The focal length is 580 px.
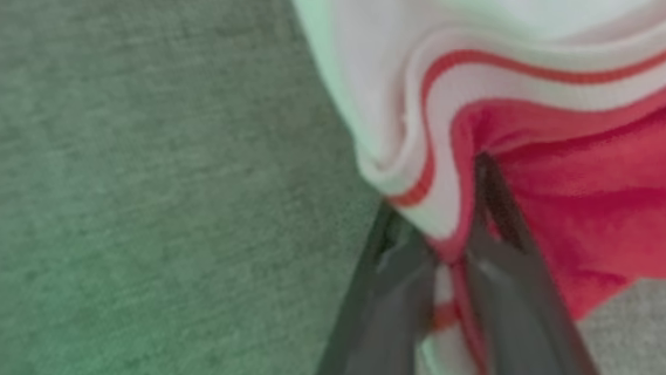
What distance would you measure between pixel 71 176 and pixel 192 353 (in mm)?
31

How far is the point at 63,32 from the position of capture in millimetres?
76

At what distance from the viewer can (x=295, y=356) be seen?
9.5 cm

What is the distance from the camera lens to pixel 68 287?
0.296 feet

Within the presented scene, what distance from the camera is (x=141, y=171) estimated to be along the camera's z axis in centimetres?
8.3

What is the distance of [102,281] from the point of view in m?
0.090

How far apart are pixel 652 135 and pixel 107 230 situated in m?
0.078

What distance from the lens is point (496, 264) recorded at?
0.240 ft

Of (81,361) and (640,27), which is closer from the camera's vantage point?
(640,27)

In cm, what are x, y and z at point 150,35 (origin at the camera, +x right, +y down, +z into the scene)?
(-2.3, -1.9, 7.5)

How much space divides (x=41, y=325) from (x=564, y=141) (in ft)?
0.257

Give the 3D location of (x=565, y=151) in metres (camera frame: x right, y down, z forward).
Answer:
(0.034, -0.005, 0.080)

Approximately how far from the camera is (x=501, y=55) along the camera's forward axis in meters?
0.072

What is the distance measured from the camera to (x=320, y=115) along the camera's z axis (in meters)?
0.078

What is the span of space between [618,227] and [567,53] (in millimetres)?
33

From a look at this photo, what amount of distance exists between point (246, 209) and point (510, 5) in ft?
0.149

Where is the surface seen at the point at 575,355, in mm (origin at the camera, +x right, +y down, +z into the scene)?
(26, 19, 62)

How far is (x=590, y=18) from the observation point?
6.9 cm
